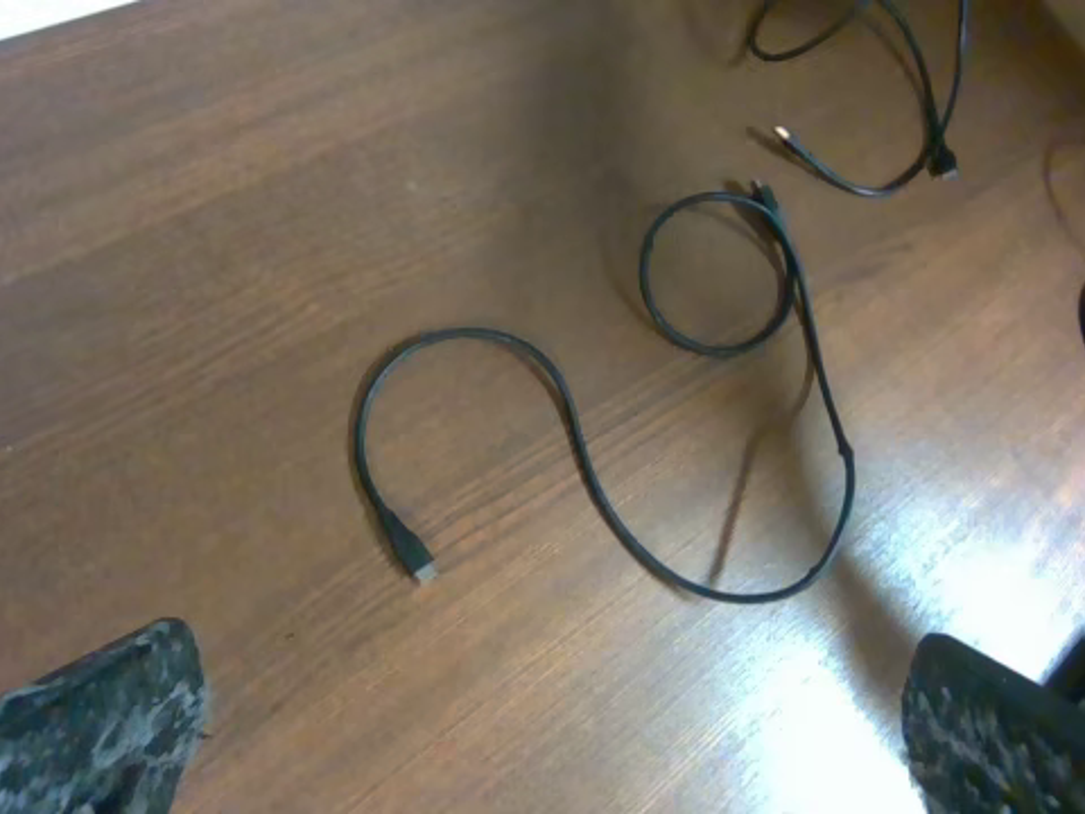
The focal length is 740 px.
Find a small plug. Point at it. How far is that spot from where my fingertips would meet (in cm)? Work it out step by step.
Where the fingertips would meet: at (559, 668), depth: about 9.5 cm
Small plug: at (412, 555), depth: about 41.7 cm
Ahead = object depth - fingertip depth = 41.7 - 9.5 = 32.2 cm
Right of the fingertips: about -8.7 cm
Down from the fingertips: about 5.0 cm
Distance = sqrt(ahead^2 + right^2 + down^2) = sqrt(32.2^2 + (-8.7)^2 + 5.0^2) = 33.7 cm
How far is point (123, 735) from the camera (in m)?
0.077
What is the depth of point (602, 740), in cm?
42.0
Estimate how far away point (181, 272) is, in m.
0.429
